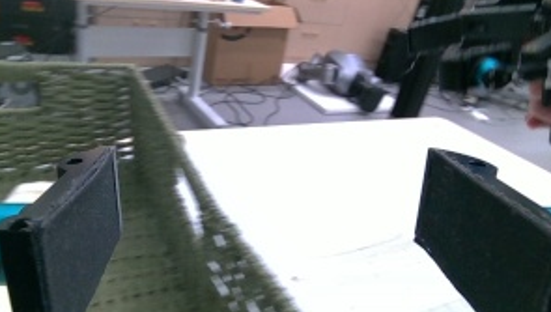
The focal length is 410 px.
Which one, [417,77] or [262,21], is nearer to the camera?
[417,77]

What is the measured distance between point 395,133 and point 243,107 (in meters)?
1.78

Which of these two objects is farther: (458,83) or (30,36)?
(30,36)

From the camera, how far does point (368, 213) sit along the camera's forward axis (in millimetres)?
478

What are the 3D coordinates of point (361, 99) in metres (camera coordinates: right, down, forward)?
(0.543, -0.361, 2.682)

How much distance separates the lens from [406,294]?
14.82 inches

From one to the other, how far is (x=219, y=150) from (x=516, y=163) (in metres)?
0.50

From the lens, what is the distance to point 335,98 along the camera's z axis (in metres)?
2.80

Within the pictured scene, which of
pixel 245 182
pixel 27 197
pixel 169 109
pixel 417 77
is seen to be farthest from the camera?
pixel 169 109

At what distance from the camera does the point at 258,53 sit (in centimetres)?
267.7

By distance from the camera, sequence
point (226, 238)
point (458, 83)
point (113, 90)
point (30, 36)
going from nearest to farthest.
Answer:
1. point (226, 238)
2. point (458, 83)
3. point (113, 90)
4. point (30, 36)

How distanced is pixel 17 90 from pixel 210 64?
1.31 m

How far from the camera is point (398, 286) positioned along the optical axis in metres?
0.38

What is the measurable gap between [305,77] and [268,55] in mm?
362

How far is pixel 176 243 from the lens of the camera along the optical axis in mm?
319

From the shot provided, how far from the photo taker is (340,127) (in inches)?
27.53

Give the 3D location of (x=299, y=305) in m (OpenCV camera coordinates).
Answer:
(0.019, 0.122, 0.336)

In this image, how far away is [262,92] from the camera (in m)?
2.72

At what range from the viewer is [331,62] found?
2863 mm

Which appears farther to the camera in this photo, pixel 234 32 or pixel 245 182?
pixel 234 32

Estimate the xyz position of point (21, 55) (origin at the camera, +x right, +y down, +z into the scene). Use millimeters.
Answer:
(-1042, -415, 1548)

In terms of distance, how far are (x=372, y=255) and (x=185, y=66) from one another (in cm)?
247.9

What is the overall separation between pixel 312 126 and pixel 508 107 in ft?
11.55
